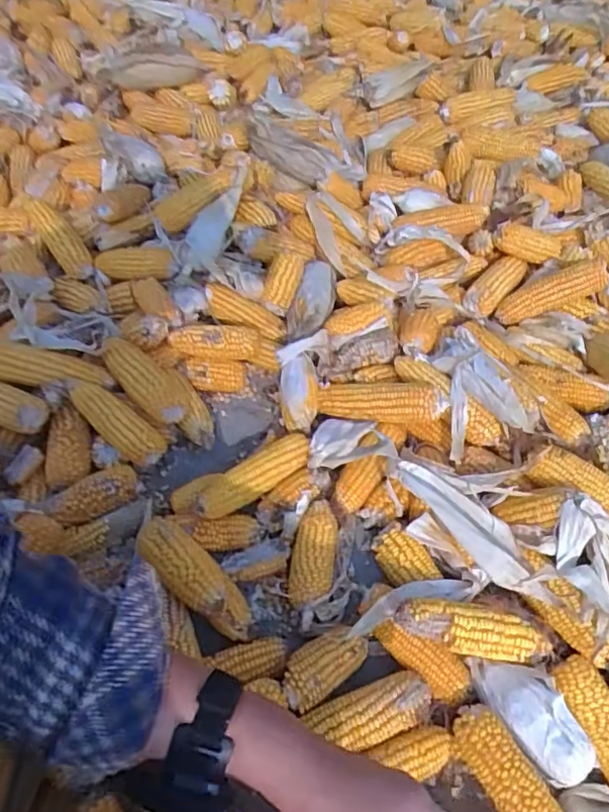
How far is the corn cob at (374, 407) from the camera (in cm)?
73.2
